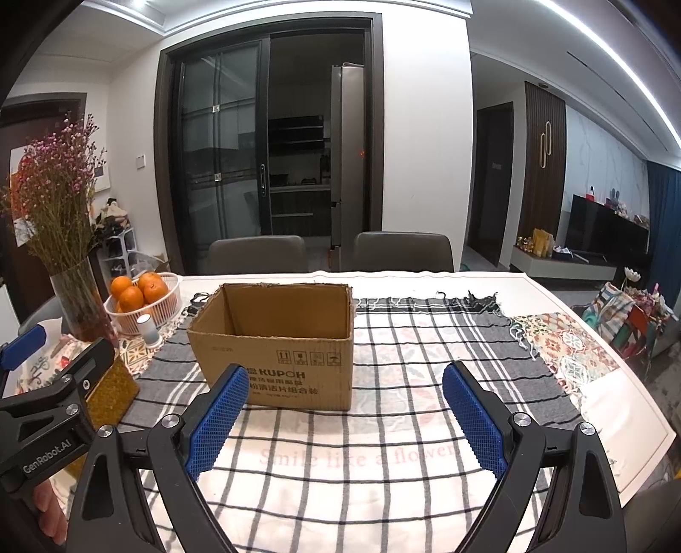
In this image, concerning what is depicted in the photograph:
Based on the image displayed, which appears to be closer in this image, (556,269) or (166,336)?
(166,336)

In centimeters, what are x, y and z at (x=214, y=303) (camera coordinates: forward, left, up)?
(40.3, 21.8, -1.8)

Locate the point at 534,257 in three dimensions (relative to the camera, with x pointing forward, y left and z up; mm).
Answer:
(2141, -1927, 360)

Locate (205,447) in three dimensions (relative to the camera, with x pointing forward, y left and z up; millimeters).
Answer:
(68, 47, -52)

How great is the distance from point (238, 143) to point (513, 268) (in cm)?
291.8

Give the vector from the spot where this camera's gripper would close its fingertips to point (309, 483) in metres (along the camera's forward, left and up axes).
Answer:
(0.142, 0.046, -0.209)

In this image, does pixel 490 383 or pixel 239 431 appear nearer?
pixel 239 431

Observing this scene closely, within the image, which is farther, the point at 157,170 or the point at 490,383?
the point at 157,170

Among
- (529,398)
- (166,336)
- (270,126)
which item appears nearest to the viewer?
(529,398)

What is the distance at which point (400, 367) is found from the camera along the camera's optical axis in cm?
47.0

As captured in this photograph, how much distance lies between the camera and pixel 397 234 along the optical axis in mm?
910

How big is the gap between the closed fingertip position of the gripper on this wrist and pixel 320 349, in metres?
0.189

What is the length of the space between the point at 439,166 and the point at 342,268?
1.038 m

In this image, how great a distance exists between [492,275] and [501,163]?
104.13 inches

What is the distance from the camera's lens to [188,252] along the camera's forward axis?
177.4 centimetres

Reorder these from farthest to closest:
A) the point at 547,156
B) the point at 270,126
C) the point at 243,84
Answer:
the point at 270,126 > the point at 547,156 > the point at 243,84

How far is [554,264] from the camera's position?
6.911 ft

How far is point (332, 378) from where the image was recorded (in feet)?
1.114

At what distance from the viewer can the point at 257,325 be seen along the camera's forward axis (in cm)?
47.7

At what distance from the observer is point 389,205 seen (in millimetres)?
1558

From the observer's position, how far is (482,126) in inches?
107.27

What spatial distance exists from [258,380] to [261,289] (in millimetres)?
162

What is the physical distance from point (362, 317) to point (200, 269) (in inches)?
67.54

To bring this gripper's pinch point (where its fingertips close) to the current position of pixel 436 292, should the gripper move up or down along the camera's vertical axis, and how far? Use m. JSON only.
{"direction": "up", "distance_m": 0.038}

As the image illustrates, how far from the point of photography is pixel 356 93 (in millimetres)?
1405

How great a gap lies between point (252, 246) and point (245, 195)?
3.138 feet

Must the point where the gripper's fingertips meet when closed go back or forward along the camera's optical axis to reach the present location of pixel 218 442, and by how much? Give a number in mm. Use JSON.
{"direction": "back", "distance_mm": 52}
